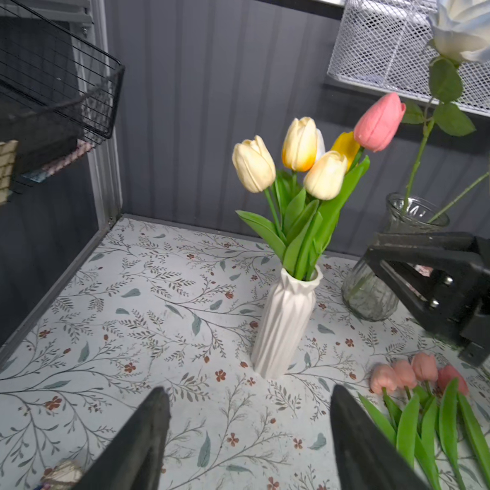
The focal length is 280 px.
Prompt: Which way and how far, horizontally and vertically, to line the fingers up with the salmon-pink tulip at column 377, row 124 (cm)?
Response: right 11.2 centimetres, up 6.4 centimetres

Prompt: How far must I translate sideways so my jaws align with the white ribbed vase at column 292, row 294 (cm)?
Response: right 5.4 centimetres

Prompt: Robot self-check: advance 10 centimetres in gripper direction; still short of the salmon-pink tulip at column 377, row 124?
Response: yes

